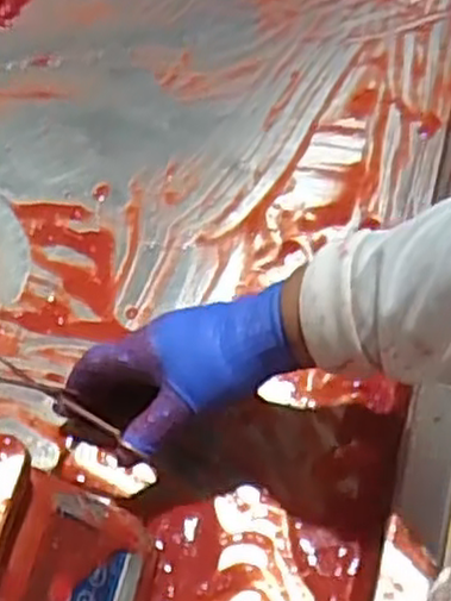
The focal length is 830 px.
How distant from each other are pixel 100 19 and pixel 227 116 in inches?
7.16

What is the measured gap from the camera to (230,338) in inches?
21.32

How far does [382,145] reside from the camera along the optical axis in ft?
2.625

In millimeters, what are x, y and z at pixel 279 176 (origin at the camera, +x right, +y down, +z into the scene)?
(44, -106, 775)

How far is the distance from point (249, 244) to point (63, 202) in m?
0.172

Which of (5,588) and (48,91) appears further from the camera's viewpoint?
(48,91)

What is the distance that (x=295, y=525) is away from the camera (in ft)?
1.905

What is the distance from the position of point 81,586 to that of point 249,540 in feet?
0.446

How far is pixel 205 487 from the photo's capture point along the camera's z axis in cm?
59.9

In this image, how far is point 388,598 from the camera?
517 millimetres

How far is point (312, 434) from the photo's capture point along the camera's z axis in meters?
0.622

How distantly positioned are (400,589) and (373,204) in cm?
35.5

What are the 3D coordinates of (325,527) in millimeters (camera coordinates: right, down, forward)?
(70, 159, 579)

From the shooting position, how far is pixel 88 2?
2.965 feet

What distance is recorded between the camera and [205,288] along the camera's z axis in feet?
2.340

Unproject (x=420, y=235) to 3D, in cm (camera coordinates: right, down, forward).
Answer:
(10.7, -3.4, 49.6)

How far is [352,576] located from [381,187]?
35.8 cm

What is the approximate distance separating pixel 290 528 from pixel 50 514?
18.1 cm

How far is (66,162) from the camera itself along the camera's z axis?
799 millimetres
